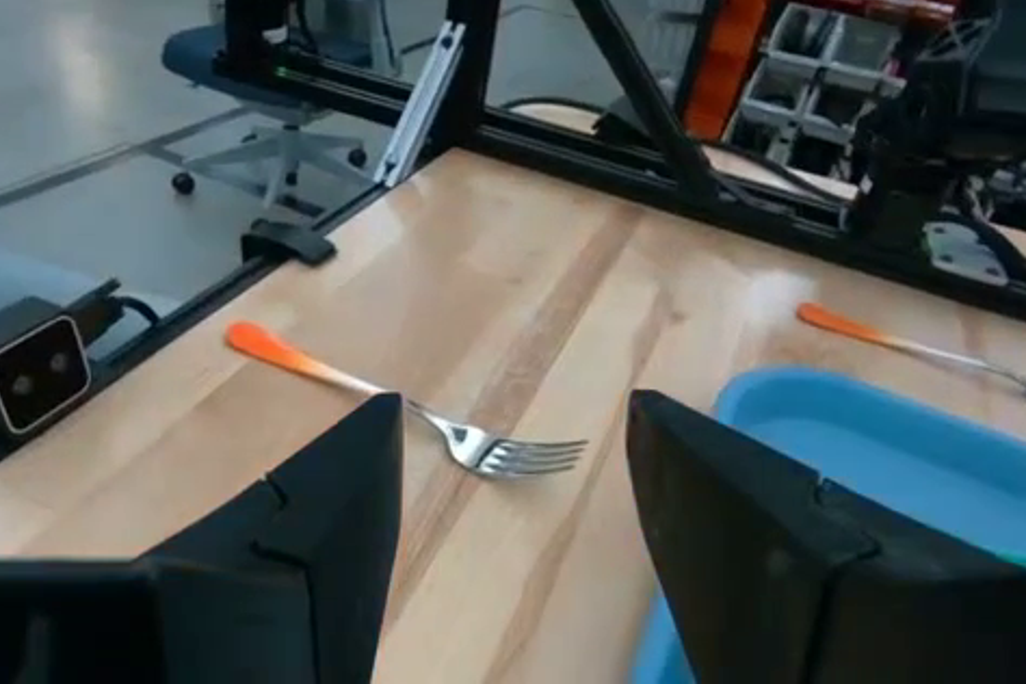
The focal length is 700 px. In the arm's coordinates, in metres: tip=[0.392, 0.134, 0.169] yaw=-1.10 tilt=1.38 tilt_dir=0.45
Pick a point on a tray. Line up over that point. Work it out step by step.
Tray: at (1001, 492)
Spot straight below the gripper: below the image
Error right in the image ~ 0.292 m
Error up in the image ~ 0.168 m
Image right, in the arm's axes = (cos(yaw), sin(yaw)) = (cos(-1.10), sin(-1.10)) = (0.454, -0.891)
Image up, in the arm's axes = (-sin(yaw), cos(yaw)) = (0.891, 0.454)
Move = error right * image right + error up * image up = 0.292 * (0.454, -0.891) + 0.168 * (0.891, 0.454) = (0.282, -0.184) m
Goal = tip + move = (0.392, 0.134) + (0.282, -0.184) = (0.674, -0.050) m
Distance to move = sqrt(0.282**2 + (-0.184)**2) = 0.337 m
Lined up before the move (within 0.02 m)? 0.337 >= 0.02, so no
